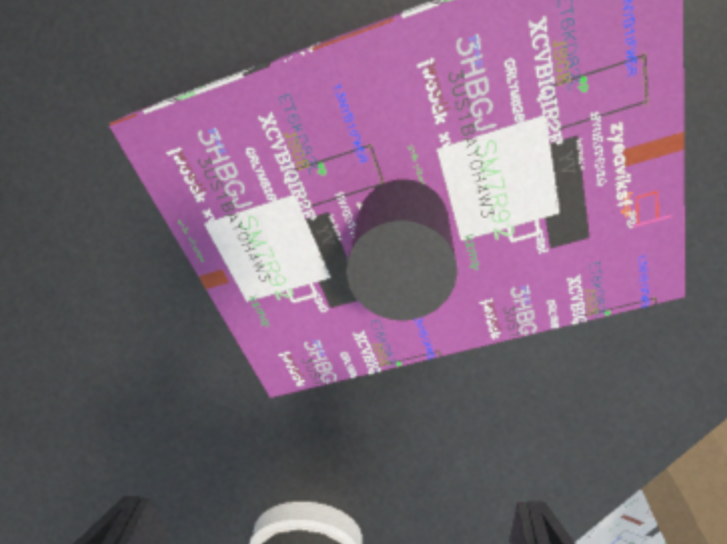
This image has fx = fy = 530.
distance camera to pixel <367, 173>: 25.5 centimeters
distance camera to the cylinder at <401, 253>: 21.4 centimeters
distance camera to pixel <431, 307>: 22.4 centimeters
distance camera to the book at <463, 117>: 24.1 centimeters
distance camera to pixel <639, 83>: 22.8 centimeters
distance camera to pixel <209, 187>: 26.5 centimeters
